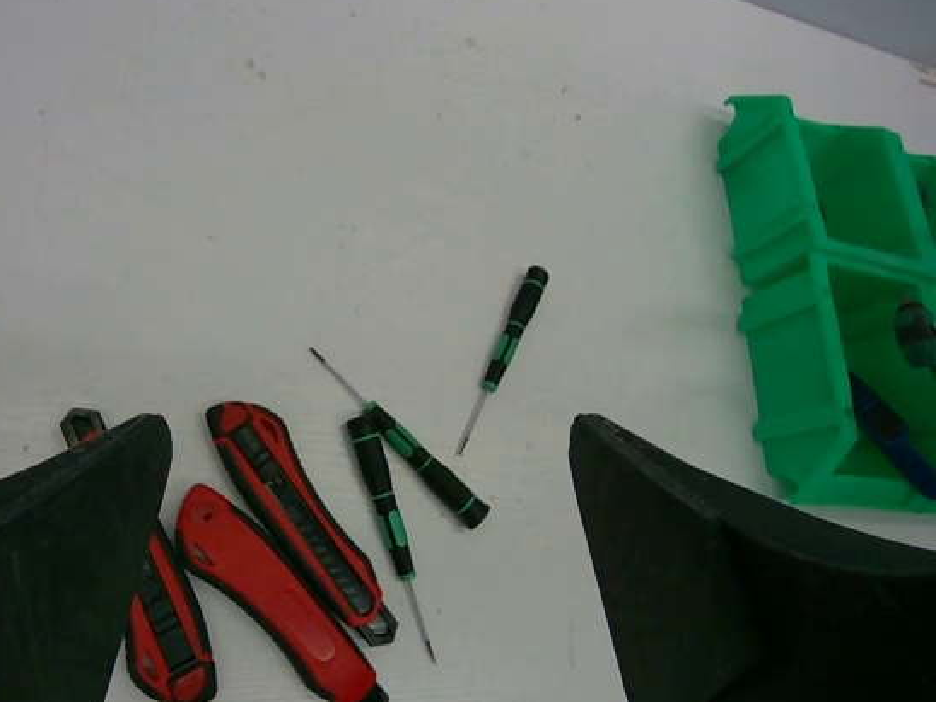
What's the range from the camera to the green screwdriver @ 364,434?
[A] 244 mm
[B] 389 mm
B

